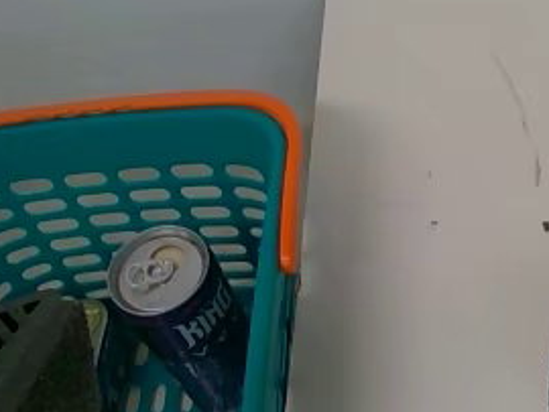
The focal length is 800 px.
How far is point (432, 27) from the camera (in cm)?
49.9
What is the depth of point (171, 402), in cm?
54.2
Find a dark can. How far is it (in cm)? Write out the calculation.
Position in the image: (169, 291)
Endpoints: (158, 352), (232, 292)
Span in pixels = sqrt((232 - 158)^2 + (352 - 292)^2) = 95 px
Real span: about 5.0 cm
Depth = focal length * real span / span in pixels = 800 * 5.0 / 95 = 42.1 cm
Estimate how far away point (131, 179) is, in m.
0.480
